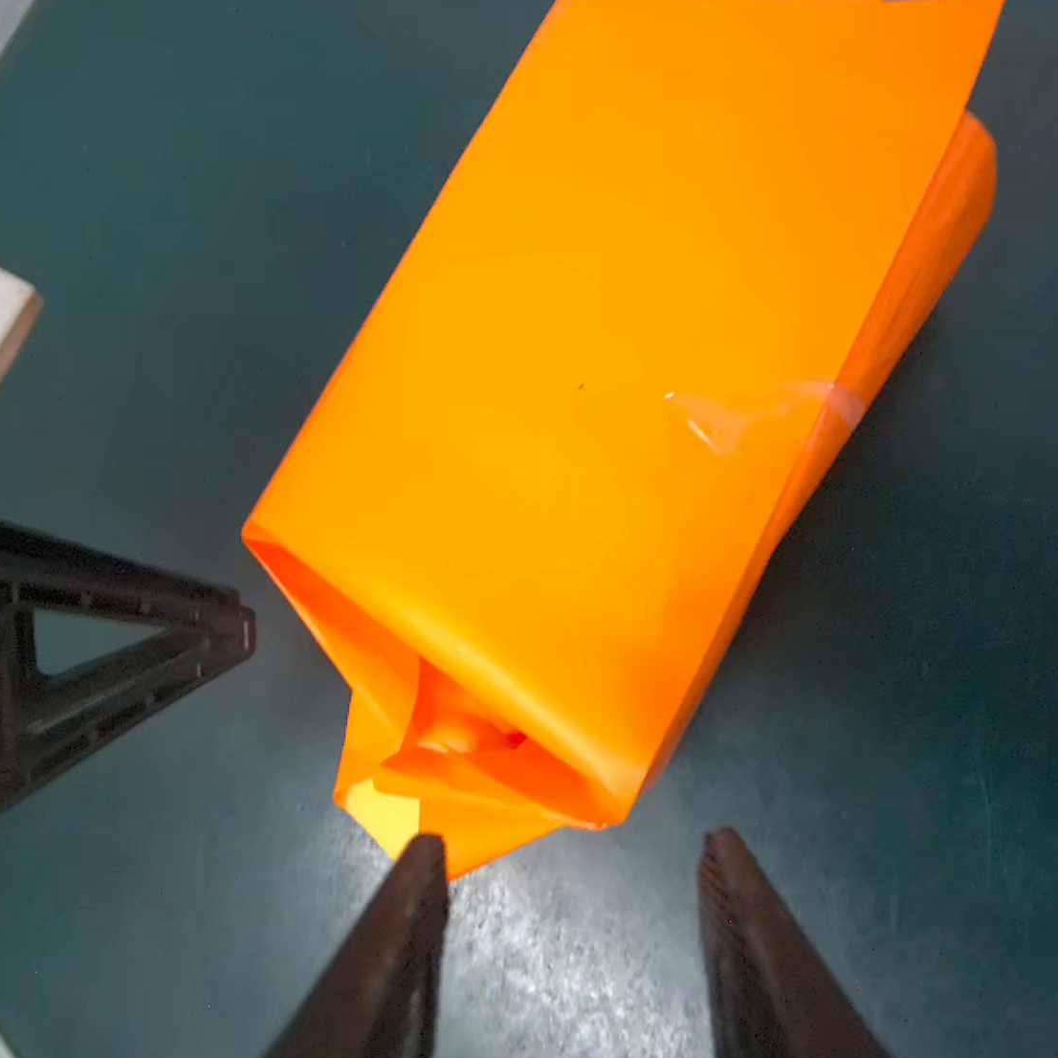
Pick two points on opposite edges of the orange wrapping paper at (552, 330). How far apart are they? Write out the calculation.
Actual span: about 14.4 cm
Opposite edges: (409, 246), (814, 485)
Span in the image = sqrt((814 - 409)^2 + (485 - 246)^2) = 470 px
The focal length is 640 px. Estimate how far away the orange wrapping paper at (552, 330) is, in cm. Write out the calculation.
Distance = focal length * actual span / span in the image = 640 * 14.4 / 470 = 19.6 cm
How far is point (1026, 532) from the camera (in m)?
0.21
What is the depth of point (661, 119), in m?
0.20
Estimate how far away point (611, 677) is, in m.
0.17
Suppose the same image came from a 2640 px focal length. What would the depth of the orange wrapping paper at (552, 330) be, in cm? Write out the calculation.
Distance = focal length * actual span / span in the image = 2640 * 14.4 / 470 = 80.9 cm
